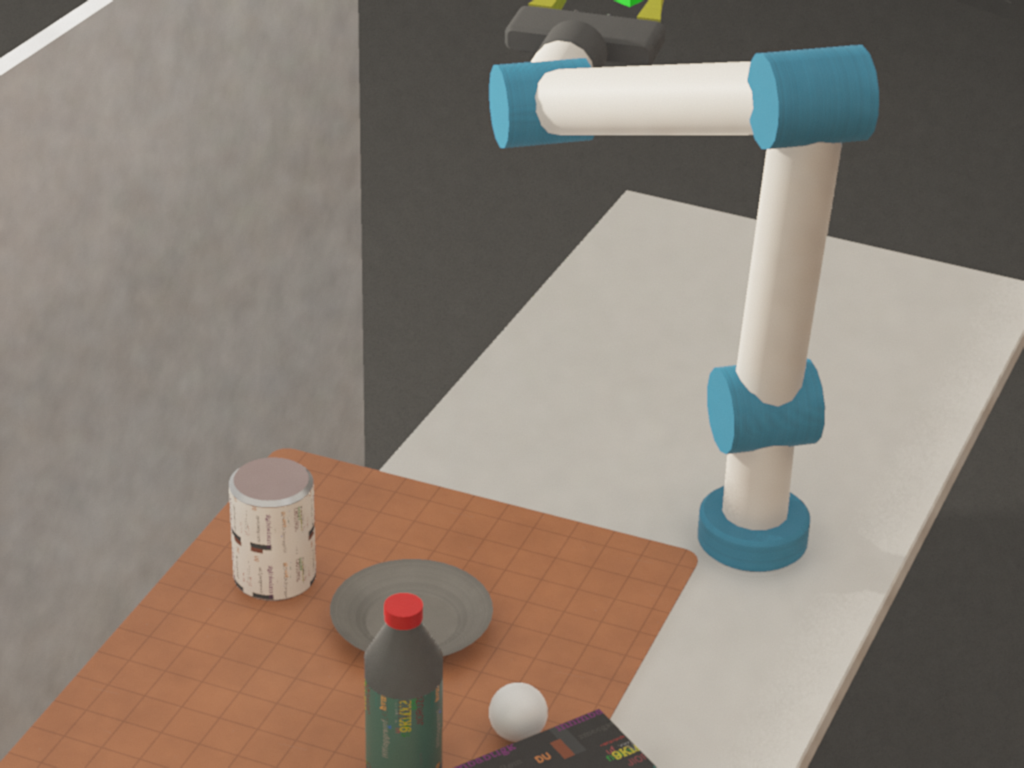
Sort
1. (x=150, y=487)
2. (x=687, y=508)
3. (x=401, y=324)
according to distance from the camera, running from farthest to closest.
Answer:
(x=401, y=324) > (x=150, y=487) > (x=687, y=508)

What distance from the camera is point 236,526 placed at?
2.072m

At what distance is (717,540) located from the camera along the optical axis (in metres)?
2.154

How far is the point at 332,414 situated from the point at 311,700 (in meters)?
1.078

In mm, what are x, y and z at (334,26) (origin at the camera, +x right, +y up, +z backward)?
(-209, 420, -2776)

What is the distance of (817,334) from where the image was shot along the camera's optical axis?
2.513 m

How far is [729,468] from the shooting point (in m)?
2.144

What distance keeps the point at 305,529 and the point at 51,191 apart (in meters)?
0.466

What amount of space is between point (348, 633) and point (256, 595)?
10.6cm

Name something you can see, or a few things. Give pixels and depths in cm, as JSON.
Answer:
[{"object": "bottle", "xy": [403, 690], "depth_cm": 183.4}, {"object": "ball", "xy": [518, 711], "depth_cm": 192.3}]

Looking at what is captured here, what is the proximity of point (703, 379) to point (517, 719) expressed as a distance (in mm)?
612

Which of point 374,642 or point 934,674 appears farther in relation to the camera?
point 934,674

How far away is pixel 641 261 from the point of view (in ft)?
8.647

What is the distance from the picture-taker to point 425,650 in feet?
6.021

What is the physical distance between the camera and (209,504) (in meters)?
2.777

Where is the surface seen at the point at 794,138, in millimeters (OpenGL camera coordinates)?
(226, 196, -1888)

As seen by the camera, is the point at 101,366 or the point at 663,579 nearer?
the point at 663,579

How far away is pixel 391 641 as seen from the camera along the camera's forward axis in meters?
1.829
